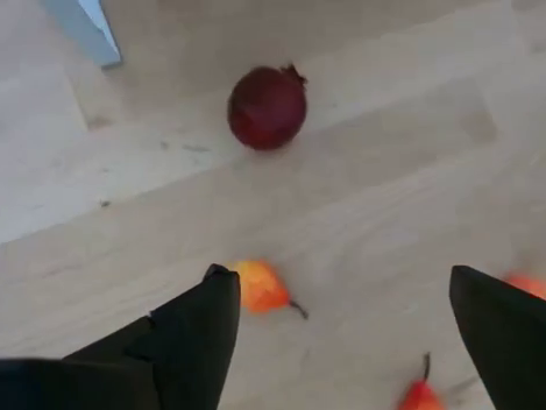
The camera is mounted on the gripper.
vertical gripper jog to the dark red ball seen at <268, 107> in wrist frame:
Up 4.0 centimetres
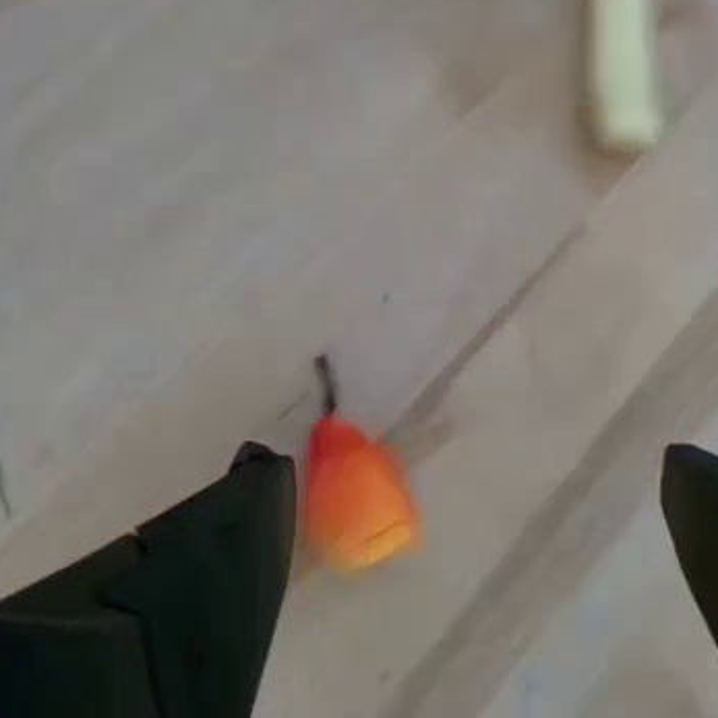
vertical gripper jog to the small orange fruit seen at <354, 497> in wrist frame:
Down 2.7 centimetres
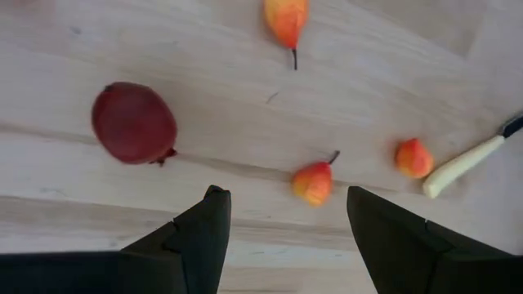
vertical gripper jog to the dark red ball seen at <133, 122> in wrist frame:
Up 2.1 centimetres
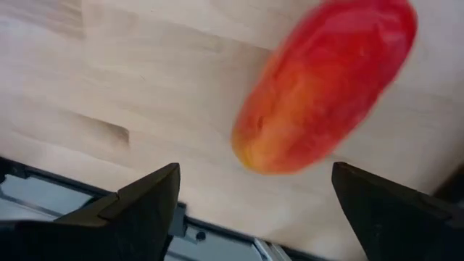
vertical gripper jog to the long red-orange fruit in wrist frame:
Up 3.9 centimetres
